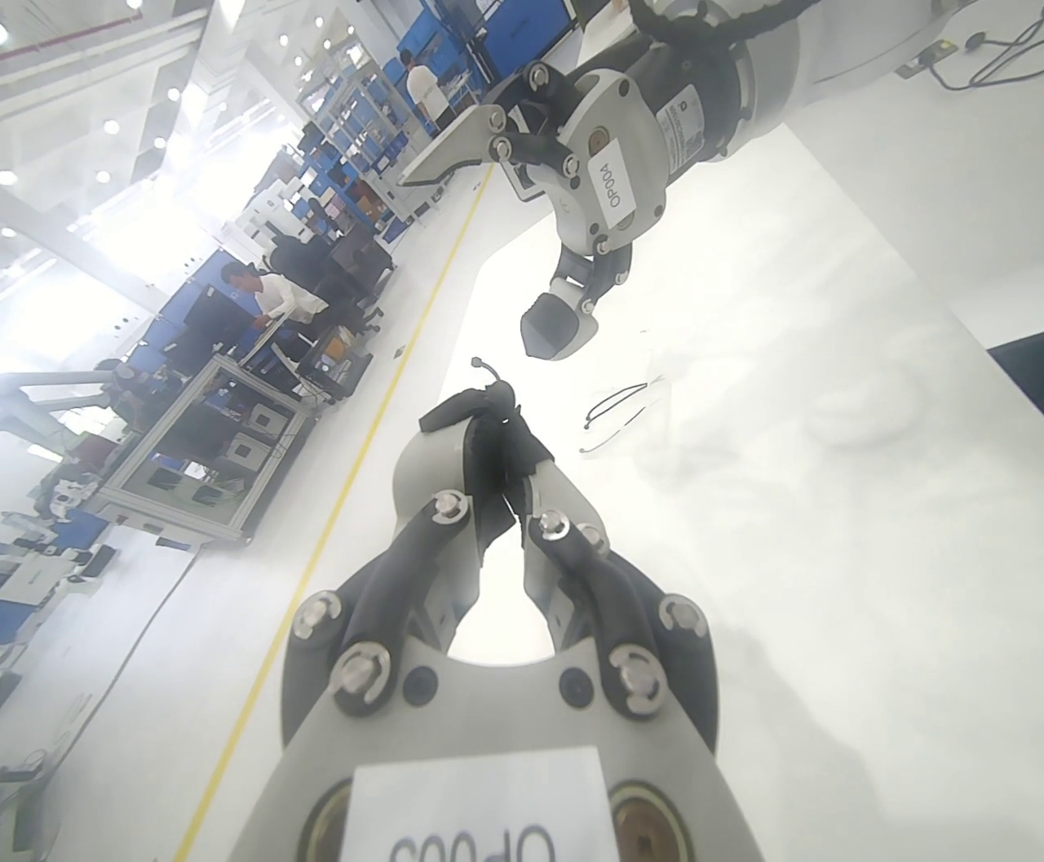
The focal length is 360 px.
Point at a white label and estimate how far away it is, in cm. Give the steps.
Location: (534, 806)
Edge pixels: (350, 804), (608, 804)
Size in the image = 608 - 350 = 258 px
Real size: about 3.4 cm
Distance from the camera = focal length * real size / size in the image = 360 * 3.4 / 258 = 4.7 cm
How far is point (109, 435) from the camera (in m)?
2.674
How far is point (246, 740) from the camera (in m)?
1.564
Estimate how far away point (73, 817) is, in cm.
213.6
